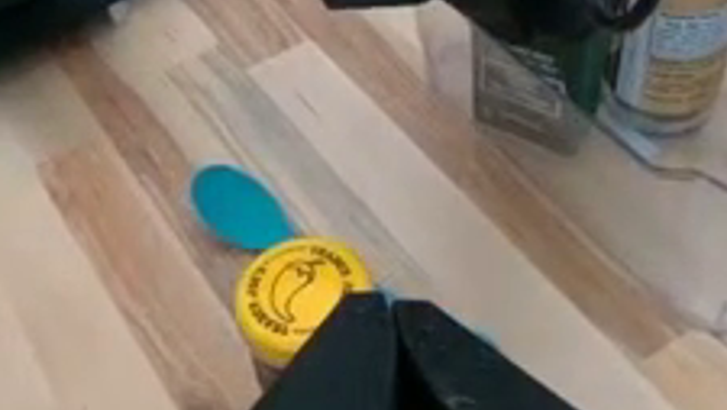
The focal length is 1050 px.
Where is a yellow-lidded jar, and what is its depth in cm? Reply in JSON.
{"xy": [305, 272], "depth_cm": 37.2}
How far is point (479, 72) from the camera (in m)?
0.528
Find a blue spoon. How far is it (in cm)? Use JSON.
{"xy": [240, 211], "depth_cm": 52.6}
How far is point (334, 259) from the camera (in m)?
0.374
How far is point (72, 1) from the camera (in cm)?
62.7
